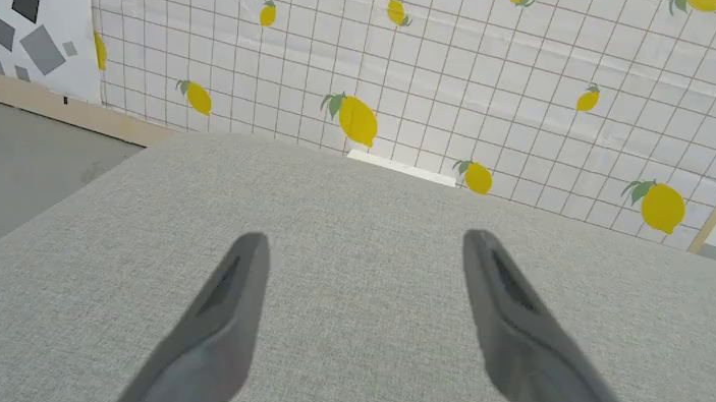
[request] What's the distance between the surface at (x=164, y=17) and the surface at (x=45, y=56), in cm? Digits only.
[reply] 32.4
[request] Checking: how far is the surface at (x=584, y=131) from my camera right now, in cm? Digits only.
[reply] 89.8
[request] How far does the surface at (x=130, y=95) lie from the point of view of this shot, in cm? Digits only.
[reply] 107.5
